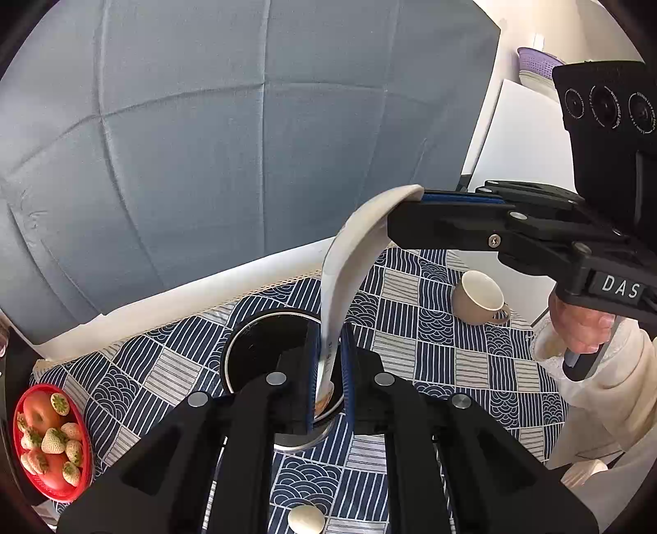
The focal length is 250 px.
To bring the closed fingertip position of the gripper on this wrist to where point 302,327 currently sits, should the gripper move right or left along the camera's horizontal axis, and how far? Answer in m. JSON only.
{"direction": "left", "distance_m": 0.023}

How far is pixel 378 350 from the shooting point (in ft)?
1.216

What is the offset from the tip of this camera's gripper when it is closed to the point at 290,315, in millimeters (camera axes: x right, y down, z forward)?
(-32, 7, 85)

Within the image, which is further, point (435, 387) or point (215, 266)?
point (215, 266)

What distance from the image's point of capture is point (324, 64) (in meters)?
0.266

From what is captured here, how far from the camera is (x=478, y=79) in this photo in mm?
411

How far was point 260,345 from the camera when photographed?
0.727 ft

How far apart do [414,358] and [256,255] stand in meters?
0.326

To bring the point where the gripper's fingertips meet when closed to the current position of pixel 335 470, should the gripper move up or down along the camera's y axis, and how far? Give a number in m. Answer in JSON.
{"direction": "down", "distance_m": 0.215}

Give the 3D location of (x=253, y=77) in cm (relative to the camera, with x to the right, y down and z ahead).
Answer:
(-9.1, -23.4, 23.6)

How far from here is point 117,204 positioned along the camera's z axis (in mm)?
238

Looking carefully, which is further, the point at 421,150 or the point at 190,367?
the point at 421,150

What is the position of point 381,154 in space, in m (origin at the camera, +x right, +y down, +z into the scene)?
(0.102, -0.214, 0.440)

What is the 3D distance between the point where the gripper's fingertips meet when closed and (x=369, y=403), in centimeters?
6.0

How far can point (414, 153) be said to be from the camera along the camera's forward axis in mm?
484

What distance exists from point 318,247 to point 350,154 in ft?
0.657

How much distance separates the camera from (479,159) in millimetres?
641

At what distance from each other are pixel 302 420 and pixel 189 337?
0.343m

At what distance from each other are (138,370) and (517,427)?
2.022 feet

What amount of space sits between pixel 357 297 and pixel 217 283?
0.251 meters

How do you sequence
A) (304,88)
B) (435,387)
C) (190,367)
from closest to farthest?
(304,88)
(190,367)
(435,387)

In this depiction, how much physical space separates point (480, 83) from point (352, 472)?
82.7 cm

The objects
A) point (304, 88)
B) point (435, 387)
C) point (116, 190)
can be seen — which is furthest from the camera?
point (435, 387)

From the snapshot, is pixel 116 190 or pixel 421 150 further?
pixel 421 150

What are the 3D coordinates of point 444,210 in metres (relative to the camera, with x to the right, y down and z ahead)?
(0.040, -0.020, 0.080)

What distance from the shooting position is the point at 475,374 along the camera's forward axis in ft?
1.149

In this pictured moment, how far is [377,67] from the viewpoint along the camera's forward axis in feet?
0.992
